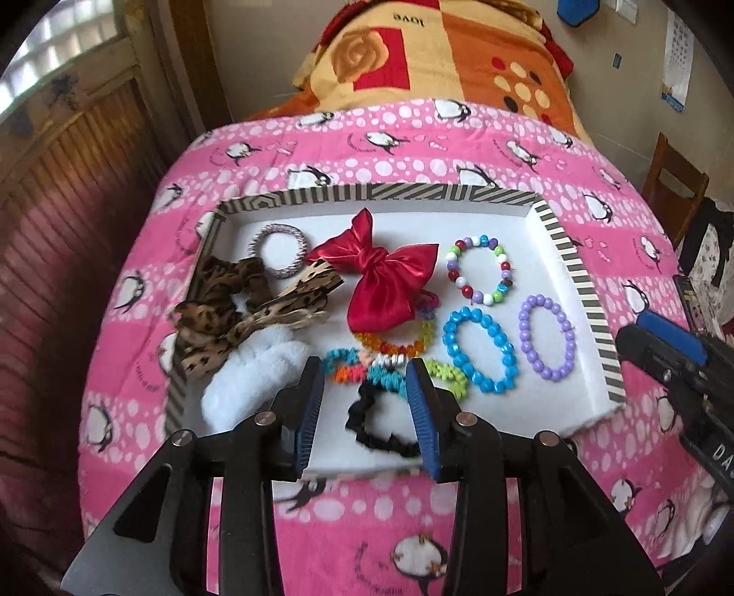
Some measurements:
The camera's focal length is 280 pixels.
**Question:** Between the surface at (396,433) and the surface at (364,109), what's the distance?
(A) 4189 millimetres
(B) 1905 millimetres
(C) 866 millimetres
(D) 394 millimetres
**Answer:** D

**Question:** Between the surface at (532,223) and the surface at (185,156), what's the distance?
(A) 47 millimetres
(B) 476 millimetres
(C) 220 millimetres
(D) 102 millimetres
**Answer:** B

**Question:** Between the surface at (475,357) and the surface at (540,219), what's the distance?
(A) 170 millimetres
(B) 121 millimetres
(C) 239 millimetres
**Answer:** A

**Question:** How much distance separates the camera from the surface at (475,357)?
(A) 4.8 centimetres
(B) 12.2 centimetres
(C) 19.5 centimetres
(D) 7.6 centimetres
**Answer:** C

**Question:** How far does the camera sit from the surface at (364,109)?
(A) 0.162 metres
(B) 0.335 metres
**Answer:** B

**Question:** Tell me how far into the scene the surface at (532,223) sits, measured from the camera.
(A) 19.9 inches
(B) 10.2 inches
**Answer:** B

